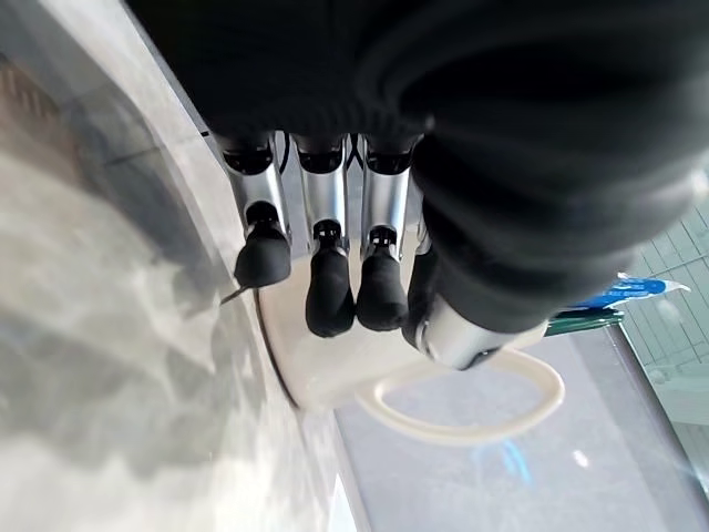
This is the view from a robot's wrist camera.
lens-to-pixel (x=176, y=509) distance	3 inches.
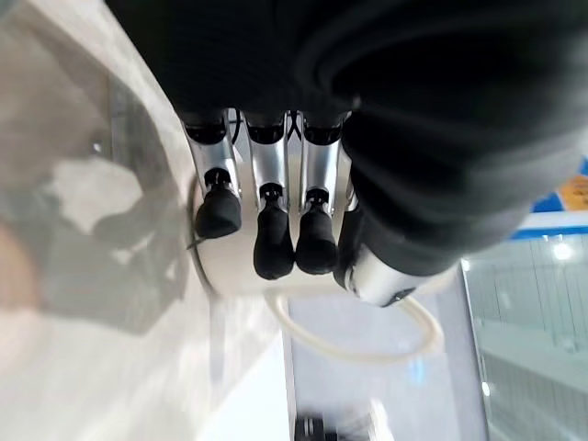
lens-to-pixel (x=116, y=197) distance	4 inches.
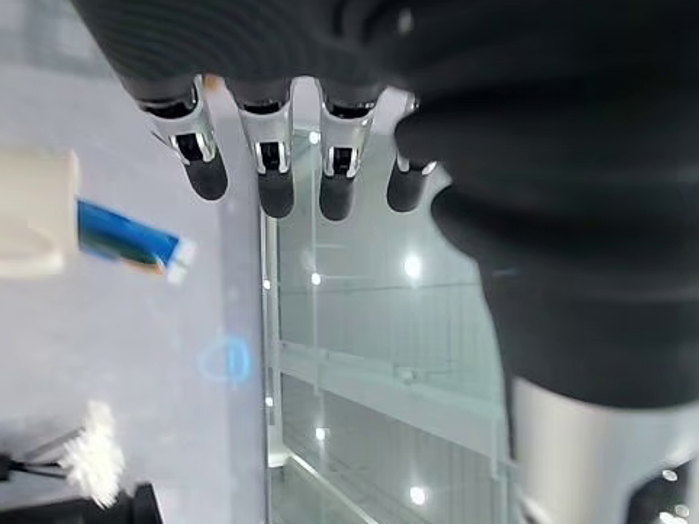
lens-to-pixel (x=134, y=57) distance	3 inches.
